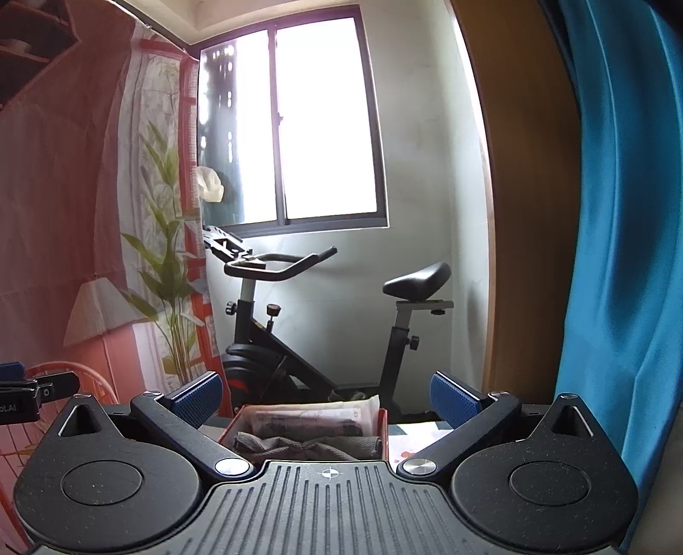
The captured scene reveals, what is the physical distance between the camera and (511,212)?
2.118 feet

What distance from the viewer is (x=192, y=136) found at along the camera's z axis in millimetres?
909

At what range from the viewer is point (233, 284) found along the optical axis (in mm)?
1450

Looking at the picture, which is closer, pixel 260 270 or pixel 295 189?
pixel 260 270

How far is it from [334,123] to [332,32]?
0.59m

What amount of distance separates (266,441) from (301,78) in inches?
63.81

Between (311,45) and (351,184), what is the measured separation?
854mm

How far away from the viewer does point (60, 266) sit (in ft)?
1.51

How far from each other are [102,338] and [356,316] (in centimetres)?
103.0

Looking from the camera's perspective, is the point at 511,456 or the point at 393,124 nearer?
the point at 511,456

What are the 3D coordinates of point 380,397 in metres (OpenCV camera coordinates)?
(0.195, 0.365, 1.129)

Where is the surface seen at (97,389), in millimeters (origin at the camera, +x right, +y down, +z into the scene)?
(-503, 199, 540)

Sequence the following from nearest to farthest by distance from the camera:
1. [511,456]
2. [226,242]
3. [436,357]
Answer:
[511,456], [226,242], [436,357]

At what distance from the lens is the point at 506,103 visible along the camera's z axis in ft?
1.92

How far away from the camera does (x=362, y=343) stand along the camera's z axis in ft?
4.62

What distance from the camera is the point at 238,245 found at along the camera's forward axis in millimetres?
1193

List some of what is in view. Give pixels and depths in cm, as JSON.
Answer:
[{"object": "grey-brown cloth", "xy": [307, 448], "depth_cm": 54.8}, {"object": "printed plastic packet", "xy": [311, 418], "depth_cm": 58.7}, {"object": "red box", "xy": [383, 426], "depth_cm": 56.2}]

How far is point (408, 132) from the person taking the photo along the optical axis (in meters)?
1.20
